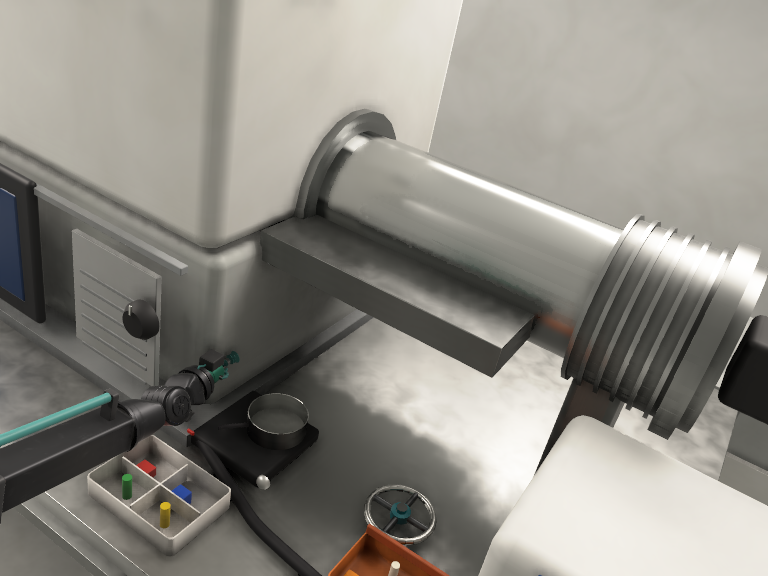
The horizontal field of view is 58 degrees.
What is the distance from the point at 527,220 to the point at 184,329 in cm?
66.7

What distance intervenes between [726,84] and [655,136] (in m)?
0.372

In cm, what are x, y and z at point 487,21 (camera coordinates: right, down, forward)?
(53.3, -137.1, 358.8)

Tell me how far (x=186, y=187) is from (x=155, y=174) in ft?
0.242

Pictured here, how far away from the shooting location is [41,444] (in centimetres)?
97.3

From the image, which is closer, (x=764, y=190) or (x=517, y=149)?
(x=764, y=190)

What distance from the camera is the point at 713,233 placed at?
3.360 meters

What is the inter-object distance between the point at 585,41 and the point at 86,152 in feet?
9.026

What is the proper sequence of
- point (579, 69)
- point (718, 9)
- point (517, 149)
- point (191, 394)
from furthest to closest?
point (517, 149) > point (579, 69) > point (718, 9) > point (191, 394)

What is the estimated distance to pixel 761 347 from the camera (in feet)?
3.582

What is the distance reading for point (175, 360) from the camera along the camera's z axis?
137.0 centimetres

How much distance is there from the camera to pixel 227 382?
4.576 feet

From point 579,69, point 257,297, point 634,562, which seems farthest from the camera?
point 579,69

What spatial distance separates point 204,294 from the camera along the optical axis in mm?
1253

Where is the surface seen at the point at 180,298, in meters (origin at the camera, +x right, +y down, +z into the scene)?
(-0.378, 0.019, 1.294)

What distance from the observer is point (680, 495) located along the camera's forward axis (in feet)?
3.291

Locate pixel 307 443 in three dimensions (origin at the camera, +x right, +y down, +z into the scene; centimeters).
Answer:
(-14.8, 30.1, 134.8)

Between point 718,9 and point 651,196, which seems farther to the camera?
point 651,196

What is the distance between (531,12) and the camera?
3.456 m

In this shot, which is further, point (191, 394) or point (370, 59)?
point (370, 59)

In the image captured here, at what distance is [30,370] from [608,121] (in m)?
2.902

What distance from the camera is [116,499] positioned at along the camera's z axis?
3.695 feet

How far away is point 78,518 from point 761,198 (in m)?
3.136
